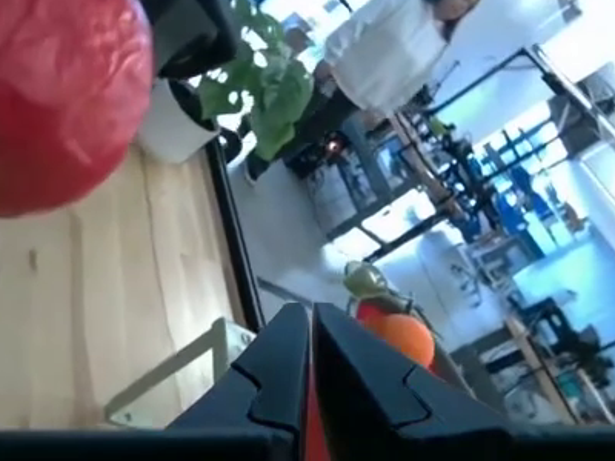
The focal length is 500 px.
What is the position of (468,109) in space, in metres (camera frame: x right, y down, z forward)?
(1.463, -1.104, 4.738)

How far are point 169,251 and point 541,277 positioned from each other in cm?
463.6

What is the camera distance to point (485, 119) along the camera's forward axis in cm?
472.8

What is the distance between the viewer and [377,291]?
341 mm

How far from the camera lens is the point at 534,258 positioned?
15.371 ft

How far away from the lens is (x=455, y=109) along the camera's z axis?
4.758m

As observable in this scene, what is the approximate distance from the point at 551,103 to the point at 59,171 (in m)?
5.181

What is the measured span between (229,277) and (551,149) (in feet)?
15.605

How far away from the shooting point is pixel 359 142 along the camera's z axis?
13.050 ft

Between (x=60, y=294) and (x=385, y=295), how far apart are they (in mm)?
264

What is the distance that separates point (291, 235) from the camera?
10.325 ft

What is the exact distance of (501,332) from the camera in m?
2.834

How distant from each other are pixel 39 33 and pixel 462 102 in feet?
16.366

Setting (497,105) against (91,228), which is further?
(497,105)

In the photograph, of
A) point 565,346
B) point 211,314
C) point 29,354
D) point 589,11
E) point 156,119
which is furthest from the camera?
point 589,11

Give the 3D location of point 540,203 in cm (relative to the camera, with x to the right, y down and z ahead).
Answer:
(211.8, -24.2, 473.4)

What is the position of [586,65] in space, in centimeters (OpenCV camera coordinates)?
(242.7, -144.0, 457.3)

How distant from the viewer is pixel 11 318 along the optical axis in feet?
1.154

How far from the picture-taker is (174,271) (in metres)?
0.546

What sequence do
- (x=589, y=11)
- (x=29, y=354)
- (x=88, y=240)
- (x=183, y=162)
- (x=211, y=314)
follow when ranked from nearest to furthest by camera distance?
(x=29, y=354) → (x=88, y=240) → (x=211, y=314) → (x=183, y=162) → (x=589, y=11)

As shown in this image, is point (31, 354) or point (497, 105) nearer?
point (31, 354)

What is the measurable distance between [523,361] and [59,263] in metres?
2.914

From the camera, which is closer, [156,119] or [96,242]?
[96,242]
